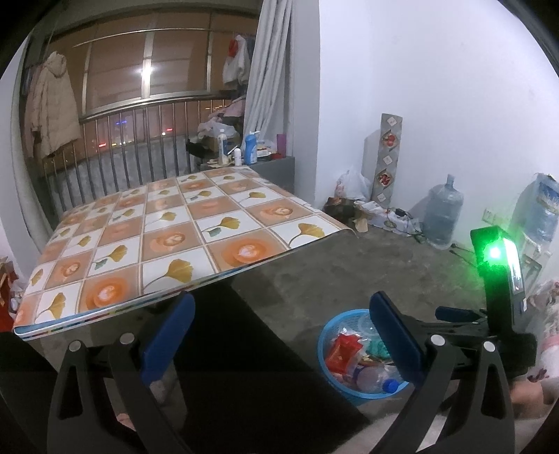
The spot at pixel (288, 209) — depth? Approximately 40.6 cm.
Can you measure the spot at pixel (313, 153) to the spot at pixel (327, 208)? Approximately 39.5 cm.
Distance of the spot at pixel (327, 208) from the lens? Approximately 145.7 cm.
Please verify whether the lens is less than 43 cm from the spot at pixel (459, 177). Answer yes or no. No.
